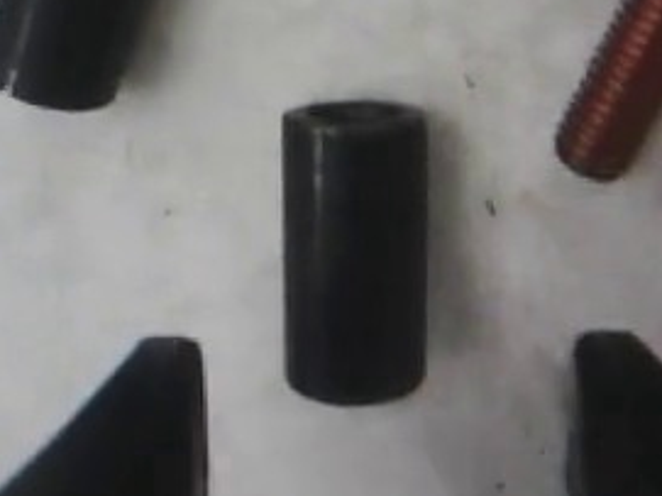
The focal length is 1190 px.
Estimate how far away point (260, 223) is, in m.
0.159
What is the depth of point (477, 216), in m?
0.148
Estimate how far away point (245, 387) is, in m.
0.164
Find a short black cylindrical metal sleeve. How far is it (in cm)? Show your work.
Position in the image: (352, 152)
Opposite edges: (284, 252), (426, 252)
Size in pixels = 426 - 284 = 142 px
Real size ≈ 1.7 cm
Depth = focal length · real size / size in pixels = 1190 · 1.7 / 142 = 14.2 cm
